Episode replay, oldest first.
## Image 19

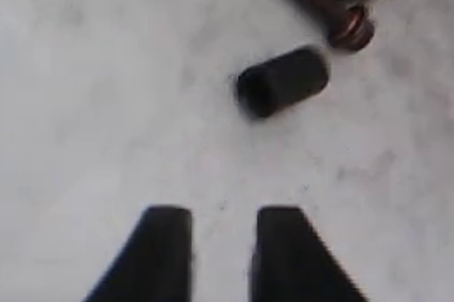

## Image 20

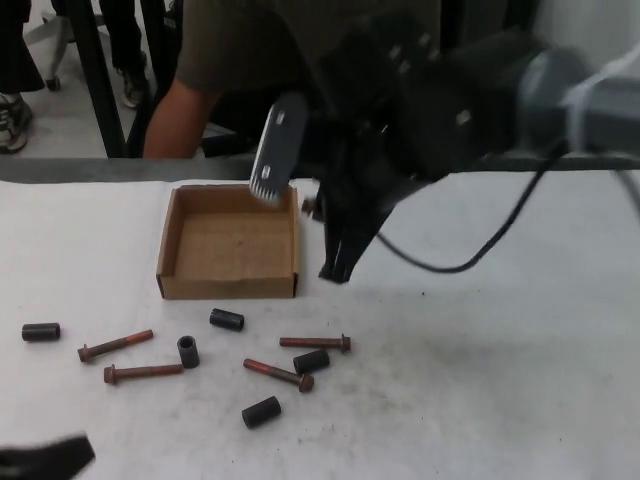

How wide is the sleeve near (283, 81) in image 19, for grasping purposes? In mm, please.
17 mm
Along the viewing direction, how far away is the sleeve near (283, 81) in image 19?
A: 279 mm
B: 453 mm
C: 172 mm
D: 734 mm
A
